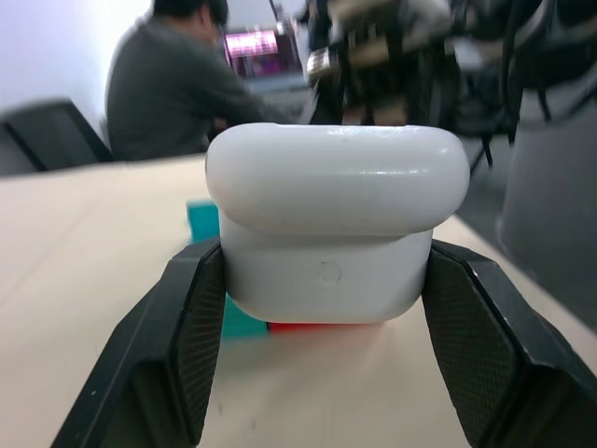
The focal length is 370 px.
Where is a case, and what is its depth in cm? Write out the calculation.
Pixel: (326, 252)
Opposite edges: (220, 222), (438, 225)
Size in the image = sqrt((438 - 220)^2 + (225 - 222)^2) = 218 px
Physical size: about 4.9 cm
Distance from the camera = focal length * physical size / size in the image = 370 * 4.9 / 218 = 8.3 cm
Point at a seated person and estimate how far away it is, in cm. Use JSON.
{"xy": [168, 94], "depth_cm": 90.0}
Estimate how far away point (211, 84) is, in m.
0.91
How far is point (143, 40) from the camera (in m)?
0.90
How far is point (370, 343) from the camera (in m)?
0.22
